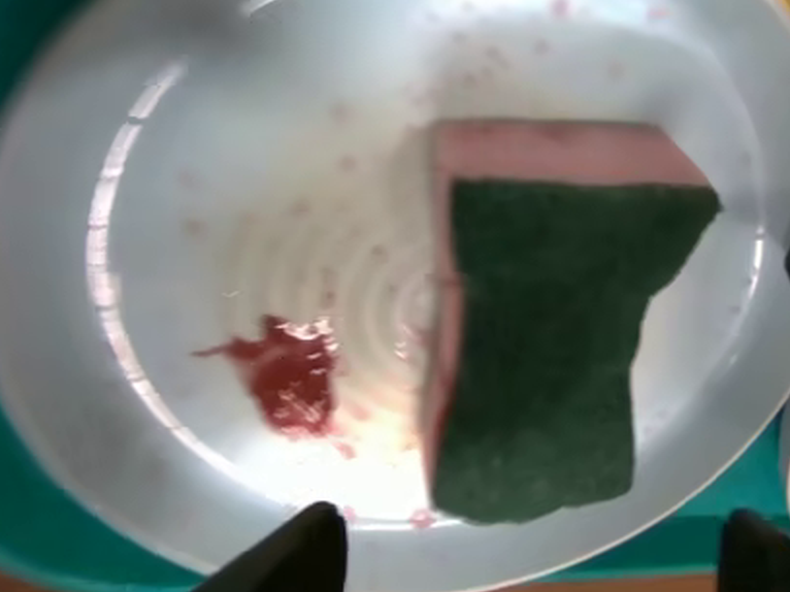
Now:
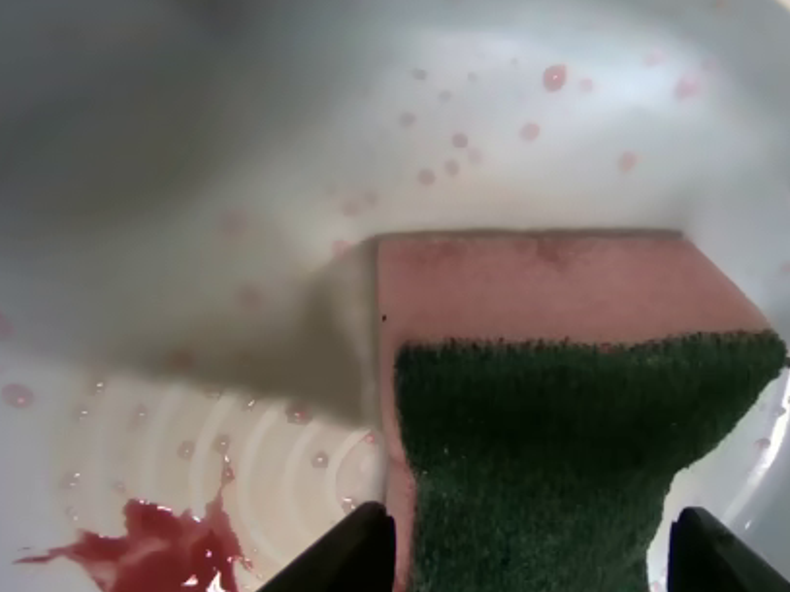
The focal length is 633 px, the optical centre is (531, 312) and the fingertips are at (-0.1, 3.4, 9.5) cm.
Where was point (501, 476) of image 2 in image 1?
[517, 277]
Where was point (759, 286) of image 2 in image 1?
[724, 172]
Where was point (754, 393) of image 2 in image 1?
[696, 229]
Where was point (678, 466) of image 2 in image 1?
[649, 291]
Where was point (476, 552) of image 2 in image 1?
[500, 340]
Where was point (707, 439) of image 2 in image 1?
[666, 266]
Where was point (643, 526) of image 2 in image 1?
[624, 340]
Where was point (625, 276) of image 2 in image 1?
[609, 149]
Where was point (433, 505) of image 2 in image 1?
[472, 305]
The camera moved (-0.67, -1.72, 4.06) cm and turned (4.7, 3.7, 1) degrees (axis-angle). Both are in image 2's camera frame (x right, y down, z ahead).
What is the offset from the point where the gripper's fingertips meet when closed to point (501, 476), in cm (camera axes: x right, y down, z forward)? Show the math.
Match in image 1: (517, 277)
Lens distortion: small
With the camera's turn undone = (517, 277) rotated by (-4.7, -3.7, -1) degrees = (476, 330)
Disparity in y = 330 - 476 = -146 px
Pixels from centre = 330 - 312 = 18 px
Depth = (focal length * move down - pixels from centre * move ahead) / disparity = (633 * (-1.72) - 18 * 4.06) / (-146) = (-1088.76 - 73.08) / (-146) = -1161.84 / (-146) = 8.0 cm
Right of the camera = (x - centre x) * depth / focal length = (501 - 531) * 8.0 / 633 = -0.4 cm
Down from the camera = (y - centre y) * depth / focal length = (476 - 312) * 8.0 / 633 = 2.1 cm
Offset = (right, down, depth) - fingertips = (-0.4, 2.1, 8.0) - (-0.1, 3.4, 9.5) = (-0.3, -1.3, -1.5) cm
Between the fingers? no
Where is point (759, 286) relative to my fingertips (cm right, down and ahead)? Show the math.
Match in image 1: (724, 172)
Lens distortion: small
With the camera's turn undone = (724, 172) rotated by (-4.7, -3.7, -1) degrees = (676, 225)
Disparity in x = 676 - 759 = -83 px
Pixels from centre = 676 - 531 = 145 px
Depth = (focal length * move right - pixels from centre * move ahead) / disparity = (633 * (-0.67) - 145 * 4.06) / (-83) = (-424.11 - 588.7) / (-83) = -1012.81 / (-83) = 12.2 cm
Right of the camera = (x - centre x) * depth / focal length = (759 - 531) * 12.2 / 633 = 4.4 cm
Down from the camera = (y - centre y) * depth / focal length = (286 - 312) * 12.2 / 633 = -0.5 cm
Offset = (right, down, depth) - fingertips = (4.4, -0.5, 12.2) - (-0.1, 3.4, 9.5) = (4.5, -3.9, 2.7) cm
Between the fingers? no
